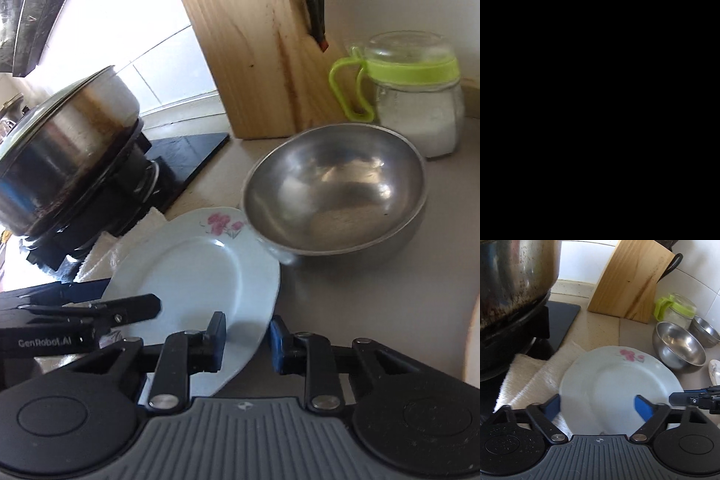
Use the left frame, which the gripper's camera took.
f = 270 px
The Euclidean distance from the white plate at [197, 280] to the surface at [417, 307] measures 0.14 metres.
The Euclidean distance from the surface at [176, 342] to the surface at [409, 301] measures 0.13 metres.
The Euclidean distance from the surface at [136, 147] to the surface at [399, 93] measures 0.34 metres.
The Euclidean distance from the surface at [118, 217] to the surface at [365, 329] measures 0.30 metres.
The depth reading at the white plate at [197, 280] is 0.19 metres.
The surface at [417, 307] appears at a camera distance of 0.13 metres.
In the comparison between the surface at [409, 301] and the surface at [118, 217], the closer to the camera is the surface at [409, 301].
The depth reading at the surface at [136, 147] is 0.37 metres.
